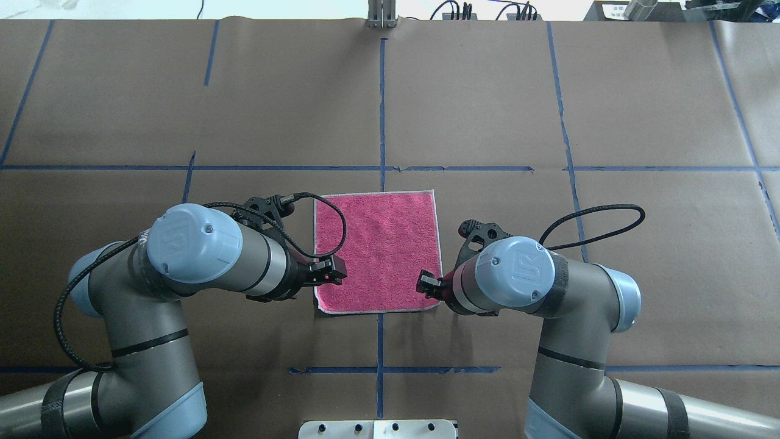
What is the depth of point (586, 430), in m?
0.467
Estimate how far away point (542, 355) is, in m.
0.508
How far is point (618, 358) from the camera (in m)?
0.767
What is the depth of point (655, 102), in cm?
96.9
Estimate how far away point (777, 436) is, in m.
0.451
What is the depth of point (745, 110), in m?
0.956
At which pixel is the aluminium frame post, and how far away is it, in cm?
(381, 14), 99.1 cm
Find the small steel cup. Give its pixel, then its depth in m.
(636, 10), 1.075 m
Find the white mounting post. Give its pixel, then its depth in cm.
(377, 428), 68.8 cm
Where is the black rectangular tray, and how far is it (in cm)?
(599, 11), 110.4 cm
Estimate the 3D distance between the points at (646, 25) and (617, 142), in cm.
35.1
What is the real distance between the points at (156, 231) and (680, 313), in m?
0.873
